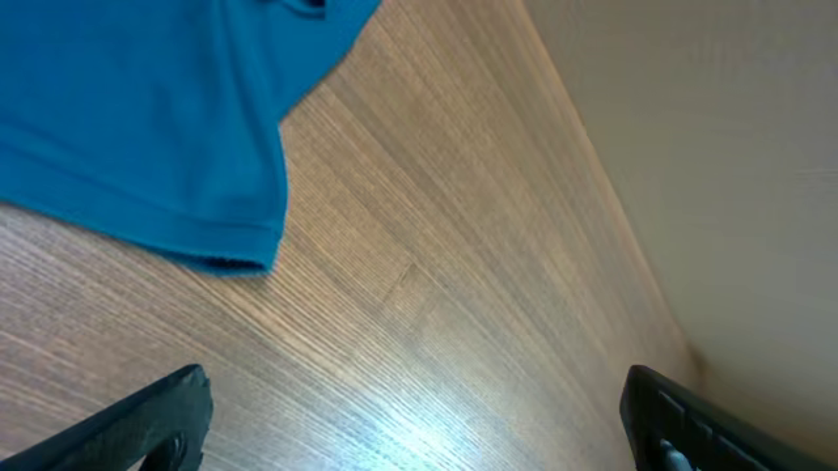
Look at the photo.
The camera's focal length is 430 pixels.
> Is the bright blue soft T-shirt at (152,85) positioned to the left or right of the gripper in this frame?
left
> To point my fingers straight at the bright blue soft T-shirt, up or down in my image?
up
> The bright blue soft T-shirt is how far from the camera in cm? Leave out the unit.
18.6
